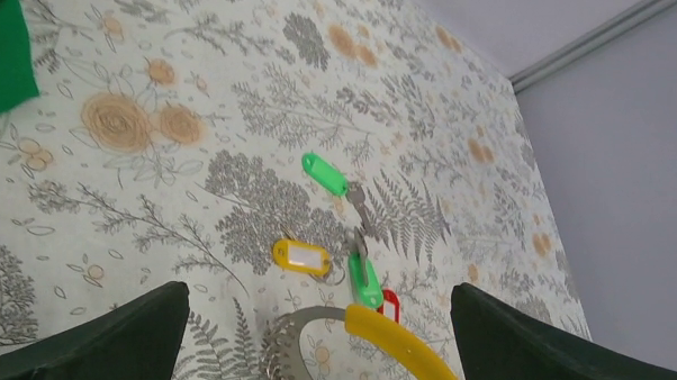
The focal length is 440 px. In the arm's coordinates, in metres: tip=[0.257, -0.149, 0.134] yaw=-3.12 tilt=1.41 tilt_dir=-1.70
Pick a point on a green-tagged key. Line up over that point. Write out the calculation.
Green-tagged key: at (328, 175)
Going straight down, the gripper lands at: (161, 351)
Offset right in the image: about 0.114 m
Offset up in the image: about 0.162 m
Image right, in the arm's axes = (cos(yaw), sin(yaw)) = (cos(-3.12), sin(-3.12)) = (-1.000, -0.022)
Image up, in the arm's axes = (-sin(yaw), cos(yaw)) = (0.022, -1.000)
Move = offset right * image right + offset up * image up = 0.114 * (-1.000, -0.022) + 0.162 * (0.022, -1.000) = (-0.110, -0.165) m
Target = tip + move = (0.257, -0.149) + (-0.110, -0.165) = (0.147, -0.314) m
Length of the move = sqrt((-0.110)^2 + (-0.165)^2) = 0.198 m
Lined up already (within 0.02 m)? 0.198 >= 0.02, so no
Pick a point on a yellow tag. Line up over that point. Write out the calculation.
Yellow tag: at (294, 254)
Going straight down, the gripper lands at: (161, 351)
Offset right in the image: about 0.081 m
Offset up in the image: about 0.079 m
Image right, in the arm's axes = (cos(yaw), sin(yaw)) = (cos(-3.12), sin(-3.12)) = (-1.000, -0.022)
Image up, in the arm's axes = (-sin(yaw), cos(yaw)) = (0.022, -1.000)
Move = offset right * image right + offset up * image up = 0.081 * (-1.000, -0.022) + 0.079 * (0.022, -1.000) = (-0.079, -0.081) m
Target = tip + move = (0.257, -0.149) + (-0.079, -0.081) = (0.178, -0.230) m
Length of the move = sqrt((-0.079)^2 + (-0.081)^2) = 0.113 m
Lined up already (within 0.02 m)? 0.113 >= 0.02, so no
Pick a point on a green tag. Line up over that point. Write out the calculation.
Green tag: at (368, 293)
Going straight down, the gripper lands at: (161, 351)
Offset right in the image: about 0.151 m
Offset up in the image: about 0.066 m
Image right, in the arm's axes = (cos(yaw), sin(yaw)) = (cos(-3.12), sin(-3.12)) = (-1.000, -0.022)
Image up, in the arm's axes = (-sin(yaw), cos(yaw)) = (0.022, -1.000)
Move = offset right * image right + offset up * image up = 0.151 * (-1.000, -0.022) + 0.066 * (0.022, -1.000) = (-0.150, -0.069) m
Target = tip + move = (0.257, -0.149) + (-0.150, -0.069) = (0.107, -0.218) m
Length of the move = sqrt((-0.150)^2 + (-0.069)^2) = 0.165 m
Lined up already (within 0.02 m)? 0.165 >= 0.02, so no
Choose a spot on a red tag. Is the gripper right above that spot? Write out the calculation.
Red tag: at (390, 304)
Going straight down, the gripper lands at: (161, 351)
Offset right in the image: about 0.185 m
Offset up in the image: about 0.067 m
Image right, in the arm's axes = (cos(yaw), sin(yaw)) = (cos(-3.12), sin(-3.12)) = (-1.000, -0.022)
Image up, in the arm's axes = (-sin(yaw), cos(yaw)) = (0.022, -1.000)
Move = offset right * image right + offset up * image up = 0.185 * (-1.000, -0.022) + 0.067 * (0.022, -1.000) = (-0.184, -0.071) m
Target = tip + move = (0.257, -0.149) + (-0.184, -0.071) = (0.073, -0.220) m
Length of the move = sqrt((-0.184)^2 + (-0.071)^2) = 0.197 m
Lined up (within 0.02 m)? 0.197 >= 0.02, so no
